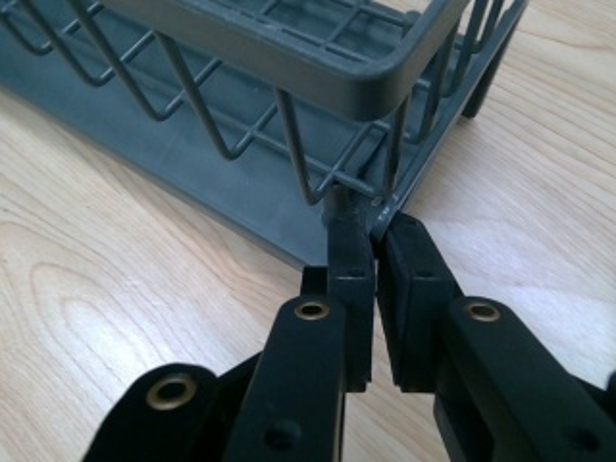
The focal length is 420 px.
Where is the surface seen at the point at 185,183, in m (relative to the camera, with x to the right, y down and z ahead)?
(-0.045, -0.017, 0.158)

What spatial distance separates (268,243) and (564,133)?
0.127 m

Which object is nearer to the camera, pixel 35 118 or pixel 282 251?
pixel 282 251

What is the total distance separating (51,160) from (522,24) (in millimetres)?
221

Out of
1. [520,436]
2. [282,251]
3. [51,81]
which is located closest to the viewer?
[520,436]

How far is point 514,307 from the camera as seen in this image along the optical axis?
0.143 meters

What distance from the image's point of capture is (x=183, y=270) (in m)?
0.165

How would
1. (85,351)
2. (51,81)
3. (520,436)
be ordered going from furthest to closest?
(51,81) → (85,351) → (520,436)

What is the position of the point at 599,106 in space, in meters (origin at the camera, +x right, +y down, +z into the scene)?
(0.120, -0.051, 0.164)

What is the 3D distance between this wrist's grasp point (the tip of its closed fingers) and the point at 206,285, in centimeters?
7.5

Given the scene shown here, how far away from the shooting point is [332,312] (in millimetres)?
70

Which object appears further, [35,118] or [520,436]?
[35,118]

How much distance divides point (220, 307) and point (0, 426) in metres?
0.086

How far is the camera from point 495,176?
16.0 cm

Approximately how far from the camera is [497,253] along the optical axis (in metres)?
0.150

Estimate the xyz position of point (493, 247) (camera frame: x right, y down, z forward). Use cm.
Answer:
(6.9, 0.6, 15.1)

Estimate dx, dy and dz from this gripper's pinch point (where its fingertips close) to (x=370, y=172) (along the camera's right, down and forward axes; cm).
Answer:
(0.4, -2.5, 2.2)

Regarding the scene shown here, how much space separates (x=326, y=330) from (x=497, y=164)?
0.128 metres

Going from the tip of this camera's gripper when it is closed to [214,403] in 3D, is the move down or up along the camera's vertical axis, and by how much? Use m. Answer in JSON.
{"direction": "down", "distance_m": 0.017}

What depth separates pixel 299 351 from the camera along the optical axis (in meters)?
0.061

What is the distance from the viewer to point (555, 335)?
0.138 m

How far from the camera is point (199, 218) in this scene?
17.2cm

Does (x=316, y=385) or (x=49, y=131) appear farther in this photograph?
(x=49, y=131)

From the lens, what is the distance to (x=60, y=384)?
15.7 centimetres

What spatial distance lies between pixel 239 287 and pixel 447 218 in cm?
8.3

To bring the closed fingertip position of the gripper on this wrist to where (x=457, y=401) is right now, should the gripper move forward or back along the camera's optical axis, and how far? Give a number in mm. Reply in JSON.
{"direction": "back", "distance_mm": 42}

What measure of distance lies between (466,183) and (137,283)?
0.439 ft
